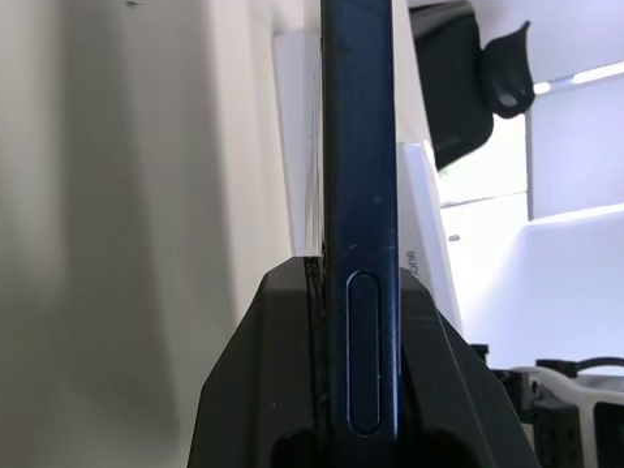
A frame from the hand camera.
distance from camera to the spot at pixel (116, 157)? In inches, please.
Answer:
4.8 in.
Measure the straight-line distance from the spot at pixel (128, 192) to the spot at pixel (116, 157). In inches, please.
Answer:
0.4 in.
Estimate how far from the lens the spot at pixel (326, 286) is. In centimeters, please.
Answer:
6.3 cm.
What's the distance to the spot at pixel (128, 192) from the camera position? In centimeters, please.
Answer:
12.5 cm.
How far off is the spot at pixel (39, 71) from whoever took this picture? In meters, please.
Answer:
0.106 m.
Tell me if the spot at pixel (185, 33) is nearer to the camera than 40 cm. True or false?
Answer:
True.
